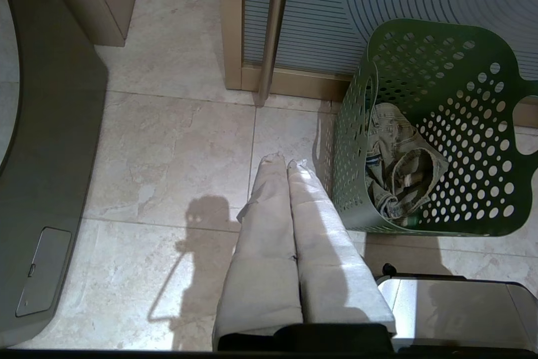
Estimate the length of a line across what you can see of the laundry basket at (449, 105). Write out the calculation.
Physical size ~ 41.4 cm
Edges: (441, 235), (455, 25)
Apparent size = sqrt((455 - 441)**2 + (235 - 25)**2) = 210 px
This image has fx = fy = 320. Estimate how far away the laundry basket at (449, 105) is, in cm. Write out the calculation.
Distance from the camera = focal length * physical size / apparent size = 320 * 41.4 / 210 = 63.1 cm
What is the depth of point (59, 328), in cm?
72.7
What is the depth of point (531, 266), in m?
0.798
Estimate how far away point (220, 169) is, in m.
0.834
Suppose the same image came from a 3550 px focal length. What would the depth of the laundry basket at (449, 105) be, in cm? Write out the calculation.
Distance from the camera = focal length * physical size / apparent size = 3550 * 41.4 / 210 = 699.9 cm
